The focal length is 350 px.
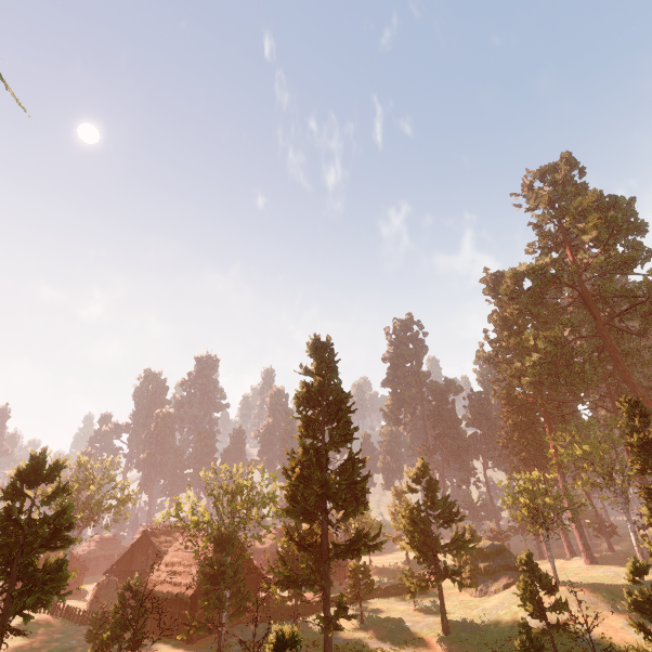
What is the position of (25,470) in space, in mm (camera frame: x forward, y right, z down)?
(17822, -15523, 7523)

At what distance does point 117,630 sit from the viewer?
72.4 feet

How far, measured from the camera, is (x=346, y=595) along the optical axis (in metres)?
32.9

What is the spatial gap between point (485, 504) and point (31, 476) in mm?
76682

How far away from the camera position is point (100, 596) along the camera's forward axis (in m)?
39.5

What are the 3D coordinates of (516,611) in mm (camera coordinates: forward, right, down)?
(30193, 16855, 25383)

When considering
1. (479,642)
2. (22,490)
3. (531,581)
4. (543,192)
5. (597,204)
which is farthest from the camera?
(543,192)

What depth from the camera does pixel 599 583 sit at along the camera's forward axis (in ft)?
107

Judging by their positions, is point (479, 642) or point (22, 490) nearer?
point (22, 490)

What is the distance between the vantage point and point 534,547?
6558 centimetres

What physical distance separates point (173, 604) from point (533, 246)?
2529 inches

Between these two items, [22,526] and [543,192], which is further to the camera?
[543,192]

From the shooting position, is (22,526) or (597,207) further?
(597,207)

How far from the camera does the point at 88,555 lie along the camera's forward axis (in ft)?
211

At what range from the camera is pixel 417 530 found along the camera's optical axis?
3187cm

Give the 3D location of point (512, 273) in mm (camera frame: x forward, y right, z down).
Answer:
(45613, 24574, -6768)

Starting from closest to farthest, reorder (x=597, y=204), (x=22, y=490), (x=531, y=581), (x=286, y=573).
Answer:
(x=22, y=490), (x=286, y=573), (x=531, y=581), (x=597, y=204)

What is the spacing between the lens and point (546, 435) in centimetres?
5196

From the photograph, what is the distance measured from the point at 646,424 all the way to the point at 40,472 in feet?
135

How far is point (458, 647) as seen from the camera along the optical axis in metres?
27.1

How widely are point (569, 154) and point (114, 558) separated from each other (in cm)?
10896

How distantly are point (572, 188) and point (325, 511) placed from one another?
174ft

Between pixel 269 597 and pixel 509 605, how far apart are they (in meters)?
23.1
